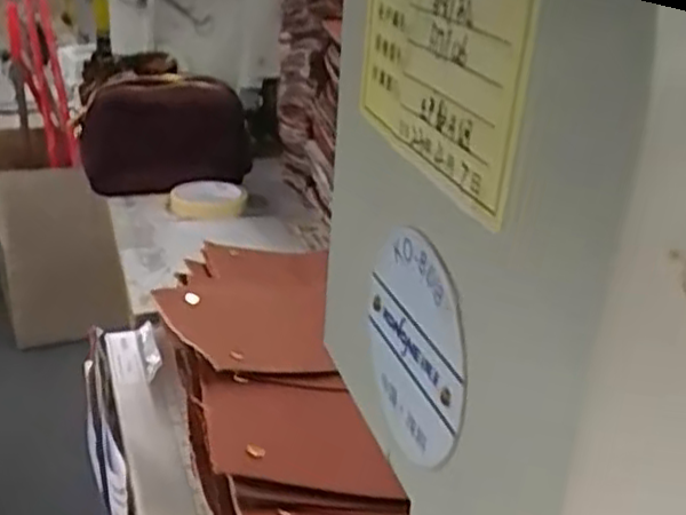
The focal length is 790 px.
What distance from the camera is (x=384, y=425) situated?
0.632 feet

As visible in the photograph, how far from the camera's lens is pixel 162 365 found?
63.5 cm

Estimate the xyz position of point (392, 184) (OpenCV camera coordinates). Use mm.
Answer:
(11, -16, 176)

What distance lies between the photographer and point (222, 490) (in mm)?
421

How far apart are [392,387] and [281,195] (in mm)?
791

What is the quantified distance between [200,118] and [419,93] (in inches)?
31.38

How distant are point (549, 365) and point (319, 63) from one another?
701 millimetres

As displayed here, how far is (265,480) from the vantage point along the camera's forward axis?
1.376 ft

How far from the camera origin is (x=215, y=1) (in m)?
1.04

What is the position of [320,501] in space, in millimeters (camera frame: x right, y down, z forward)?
(-12, 132, 428)

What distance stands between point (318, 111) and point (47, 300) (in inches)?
41.74

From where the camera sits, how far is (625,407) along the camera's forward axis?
0.517ft

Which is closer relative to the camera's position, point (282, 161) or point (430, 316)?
point (430, 316)

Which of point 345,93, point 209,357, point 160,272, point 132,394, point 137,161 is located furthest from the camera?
point 137,161

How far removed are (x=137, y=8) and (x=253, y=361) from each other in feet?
2.17

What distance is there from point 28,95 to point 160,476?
1.60 metres

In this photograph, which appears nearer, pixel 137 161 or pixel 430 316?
pixel 430 316

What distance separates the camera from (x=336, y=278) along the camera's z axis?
0.22 metres

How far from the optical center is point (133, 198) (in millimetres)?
892

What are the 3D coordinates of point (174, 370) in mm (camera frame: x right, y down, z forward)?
(-133, 89, 625)

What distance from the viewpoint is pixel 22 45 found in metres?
1.75

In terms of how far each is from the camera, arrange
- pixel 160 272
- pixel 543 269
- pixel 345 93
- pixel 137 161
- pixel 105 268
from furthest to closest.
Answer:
pixel 105 268 → pixel 137 161 → pixel 160 272 → pixel 345 93 → pixel 543 269
